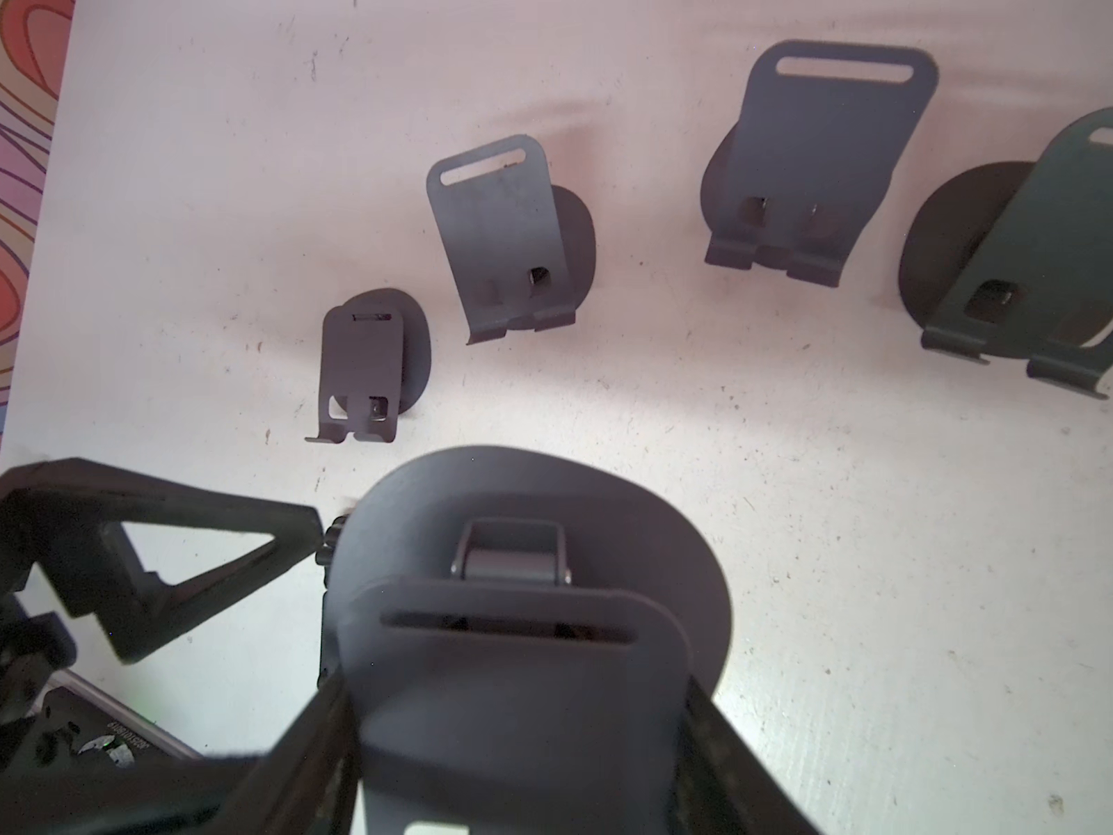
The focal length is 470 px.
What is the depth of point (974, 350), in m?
0.20
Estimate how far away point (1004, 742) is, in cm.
21.1
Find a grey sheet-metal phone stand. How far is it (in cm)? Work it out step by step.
Location: (795, 184)
Edge pixels: (738, 121), (886, 190)
Span in the image = sqrt((886 - 738)^2 + (190 - 121)^2) = 163 px
Physical span ≈ 6.4 cm
Depth = focal length * physical span / span in the image = 470 * 6.4 / 163 = 18.5 cm
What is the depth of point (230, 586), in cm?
16.6
